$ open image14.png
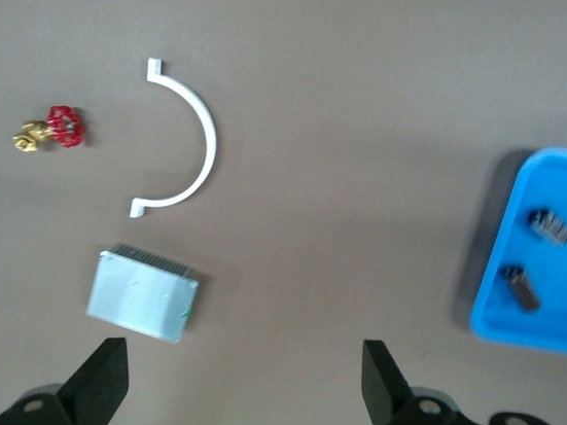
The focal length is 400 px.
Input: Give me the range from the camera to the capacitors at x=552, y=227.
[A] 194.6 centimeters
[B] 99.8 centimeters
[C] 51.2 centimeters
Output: [C] 51.2 centimeters
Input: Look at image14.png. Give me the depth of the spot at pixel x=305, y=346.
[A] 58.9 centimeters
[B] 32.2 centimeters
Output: [A] 58.9 centimeters
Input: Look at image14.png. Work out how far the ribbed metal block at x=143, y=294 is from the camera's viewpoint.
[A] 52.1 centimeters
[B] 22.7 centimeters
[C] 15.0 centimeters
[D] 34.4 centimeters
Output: [A] 52.1 centimeters
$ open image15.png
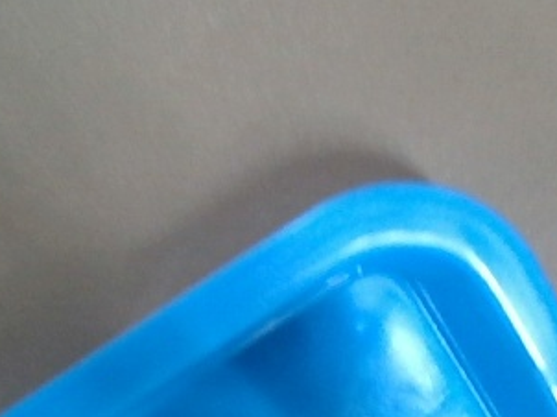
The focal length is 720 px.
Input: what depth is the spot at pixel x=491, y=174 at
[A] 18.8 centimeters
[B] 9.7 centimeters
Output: [A] 18.8 centimeters
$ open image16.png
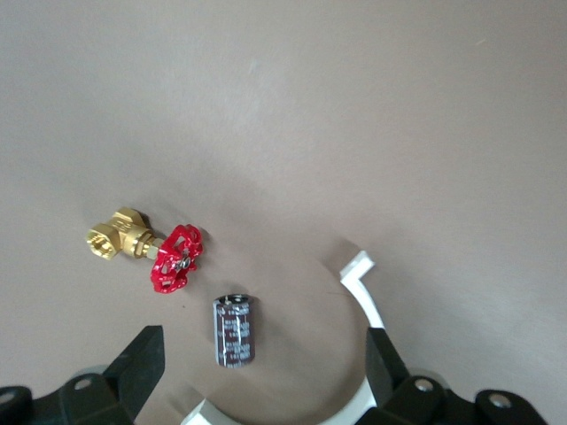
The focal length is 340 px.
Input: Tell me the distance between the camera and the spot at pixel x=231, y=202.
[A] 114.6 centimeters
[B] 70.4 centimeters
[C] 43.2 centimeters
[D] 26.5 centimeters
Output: [D] 26.5 centimeters
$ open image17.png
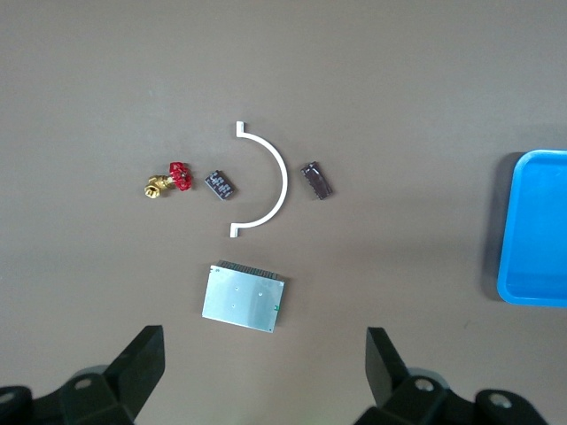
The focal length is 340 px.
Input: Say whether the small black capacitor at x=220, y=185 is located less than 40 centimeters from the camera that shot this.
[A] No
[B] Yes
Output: [A] No
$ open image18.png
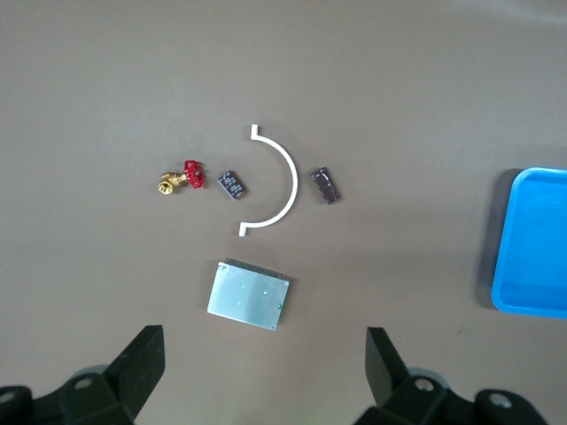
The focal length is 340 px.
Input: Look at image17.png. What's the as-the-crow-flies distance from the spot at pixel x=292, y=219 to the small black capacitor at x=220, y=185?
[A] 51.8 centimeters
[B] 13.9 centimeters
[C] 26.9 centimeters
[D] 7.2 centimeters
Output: [B] 13.9 centimeters
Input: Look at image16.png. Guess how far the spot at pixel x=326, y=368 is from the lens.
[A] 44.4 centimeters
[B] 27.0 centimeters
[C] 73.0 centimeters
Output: [B] 27.0 centimeters
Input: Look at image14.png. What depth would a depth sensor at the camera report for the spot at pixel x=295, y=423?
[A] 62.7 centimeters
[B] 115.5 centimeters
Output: [A] 62.7 centimeters
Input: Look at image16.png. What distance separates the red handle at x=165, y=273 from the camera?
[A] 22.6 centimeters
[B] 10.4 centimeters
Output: [A] 22.6 centimeters
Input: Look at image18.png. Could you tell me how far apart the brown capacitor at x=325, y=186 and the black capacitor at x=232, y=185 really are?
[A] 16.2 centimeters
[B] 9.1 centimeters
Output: [A] 16.2 centimeters
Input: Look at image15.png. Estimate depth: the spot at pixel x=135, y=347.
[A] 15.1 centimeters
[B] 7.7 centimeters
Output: [A] 15.1 centimeters
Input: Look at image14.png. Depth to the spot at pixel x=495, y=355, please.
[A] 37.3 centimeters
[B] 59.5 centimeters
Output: [B] 59.5 centimeters
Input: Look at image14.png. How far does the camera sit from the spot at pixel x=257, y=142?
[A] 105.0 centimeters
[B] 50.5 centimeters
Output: [B] 50.5 centimeters
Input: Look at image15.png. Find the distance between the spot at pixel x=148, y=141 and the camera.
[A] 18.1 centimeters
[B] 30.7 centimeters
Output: [A] 18.1 centimeters
